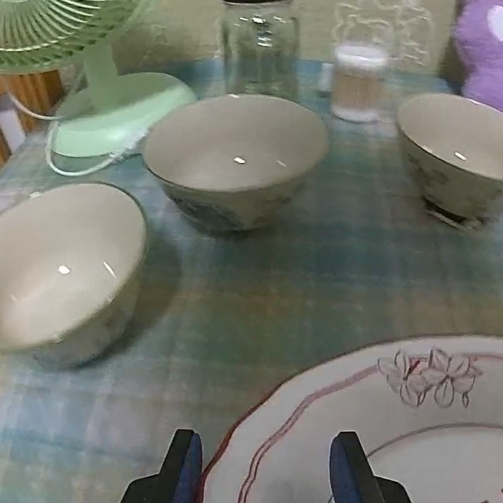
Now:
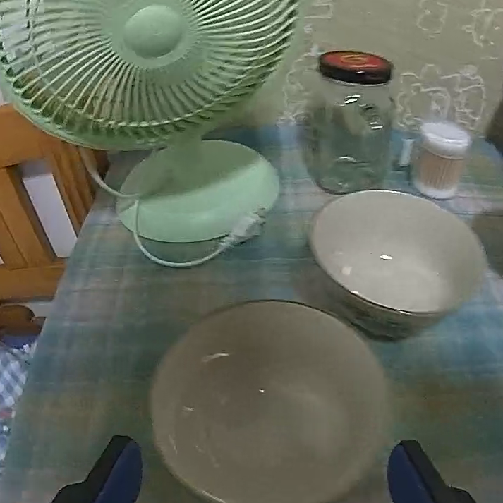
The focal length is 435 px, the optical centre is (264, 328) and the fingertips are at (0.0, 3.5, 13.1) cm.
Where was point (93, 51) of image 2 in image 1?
out of view
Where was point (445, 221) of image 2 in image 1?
[307, 119]
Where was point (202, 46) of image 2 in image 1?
out of view
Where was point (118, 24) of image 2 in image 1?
out of view
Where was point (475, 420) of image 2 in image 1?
[303, 326]
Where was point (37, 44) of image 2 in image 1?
out of view
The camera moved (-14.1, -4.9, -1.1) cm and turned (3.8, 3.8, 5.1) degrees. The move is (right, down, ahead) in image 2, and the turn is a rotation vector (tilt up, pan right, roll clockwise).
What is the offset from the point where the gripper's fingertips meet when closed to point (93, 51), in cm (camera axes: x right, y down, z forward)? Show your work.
In image 1: out of view, so can't triangulate
Depth by eye ≈ 20.8 cm
Right of the camera ≈ -10.3 cm
Down from the camera ≈ -16.6 cm
From the fingertips = (right, down, depth) − fingertips = (-10.3, -16.6, 20.8) − (0.0, 3.5, 13.1) = (-10.3, -20.1, 7.7) cm
Between the fingers? no
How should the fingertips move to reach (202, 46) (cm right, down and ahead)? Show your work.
In image 1: out of view, so can't triangulate
Depth by eye ≈ 22.4 cm
Right of the camera ≈ -3.8 cm
Down from the camera ≈ -17.3 cm
From the fingertips = (right, down, depth) − fingertips = (-3.8, -17.3, 22.4) − (0.0, 3.5, 13.1) = (-3.8, -20.8, 9.3) cm
Between the fingers? no
